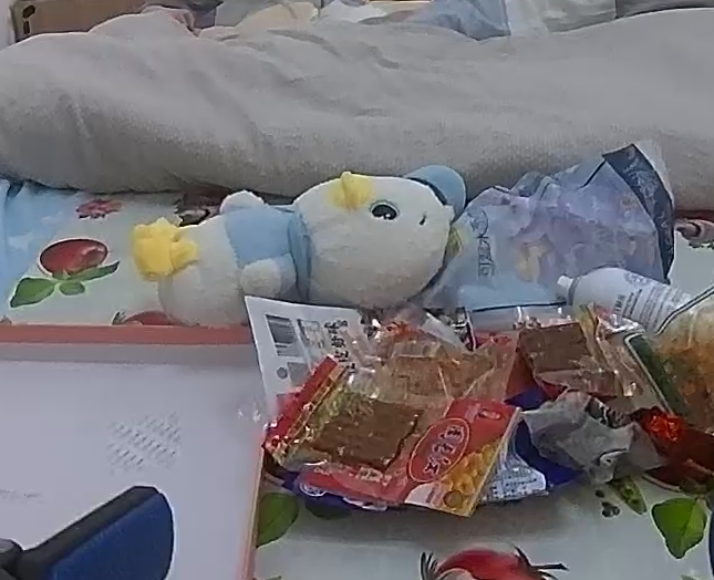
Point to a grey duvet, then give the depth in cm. x=447, y=104, 90.7 cm
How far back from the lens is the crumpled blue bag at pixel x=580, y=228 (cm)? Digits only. 66.6
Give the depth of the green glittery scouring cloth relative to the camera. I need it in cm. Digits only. Green glittery scouring cloth not found.
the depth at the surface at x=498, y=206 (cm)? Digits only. 68.3
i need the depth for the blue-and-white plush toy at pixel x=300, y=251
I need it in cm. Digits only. 61.6
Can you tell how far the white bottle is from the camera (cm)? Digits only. 61.3
